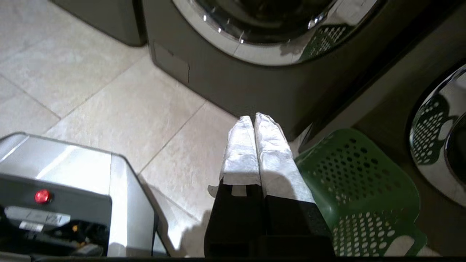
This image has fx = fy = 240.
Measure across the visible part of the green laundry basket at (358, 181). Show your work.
Actual size: about 30.1 cm
Edges: (336, 131), (387, 247)
Apparent size = sqrt((387 - 336)^2 + (247 - 131)^2) = 127 px
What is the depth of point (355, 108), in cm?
60.8
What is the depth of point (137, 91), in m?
0.92
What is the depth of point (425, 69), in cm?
44.0
